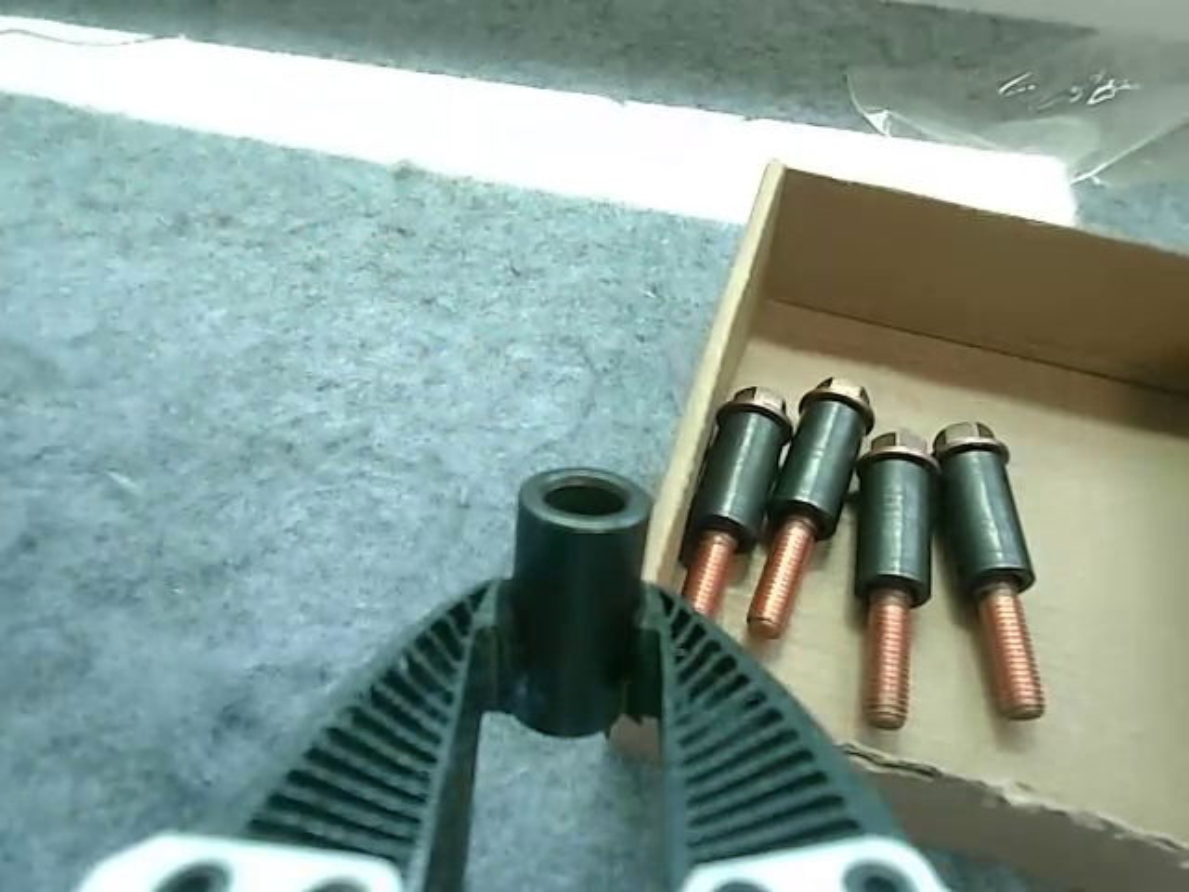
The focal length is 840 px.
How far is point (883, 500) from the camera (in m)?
0.209
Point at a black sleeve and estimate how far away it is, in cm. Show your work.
Pixel: (582, 537)
Endpoints: (558, 736), (588, 469)
Size in pixels = √((588 − 558)² + (736 − 469)²) = 269 px
True size ≈ 3.8 cm
Depth = focal length × true size ÷ size in pixels = 840 × 3.8 ÷ 269 = 11.9 cm
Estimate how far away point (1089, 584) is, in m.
0.215
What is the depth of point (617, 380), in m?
0.249
